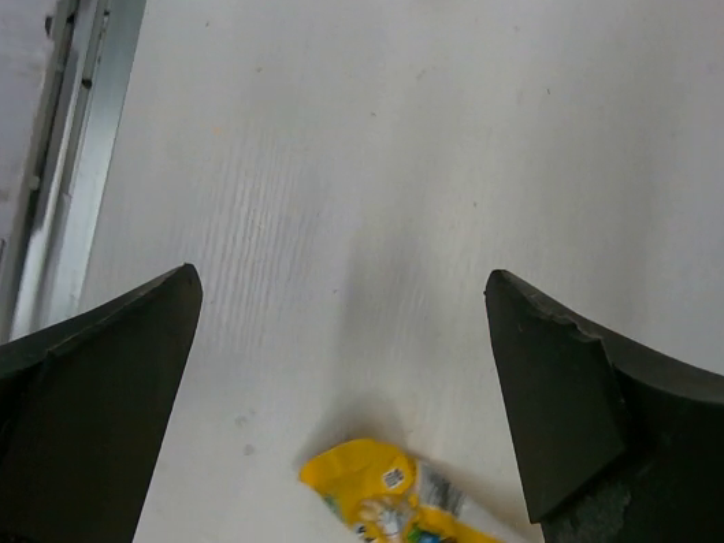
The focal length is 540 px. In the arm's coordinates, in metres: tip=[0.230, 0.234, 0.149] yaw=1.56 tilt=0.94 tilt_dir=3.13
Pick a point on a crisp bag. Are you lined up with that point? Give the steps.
Crisp bag: pixel (386, 494)
Going straight down, the gripper lands at: (353, 267)
Gap right in the picture ≈ 0.017 m
Gap up in the picture ≈ -0.105 m
Picture right, in the arm's axes = (cos(yaw), sin(yaw)) = (cos(1.56), sin(1.56)) = (0.011, 1.000)
Picture up, in the arm's axes = (-sin(yaw), cos(yaw)) = (-1.000, 0.011)
Move = gap right · picture right + gap up · picture up = 0.017 · (0.011, 1.000) + (-0.105) · (-1.000, 0.011) = (0.105, 0.016) m
Target = tip + move = (0.230, 0.234) + (0.105, 0.016) = (0.335, 0.250) m
Distance to move = √(0.105² + 0.016²) = 0.106 m
Lined up (within 0.02 m)? 0.106 ≥ 0.02, so no
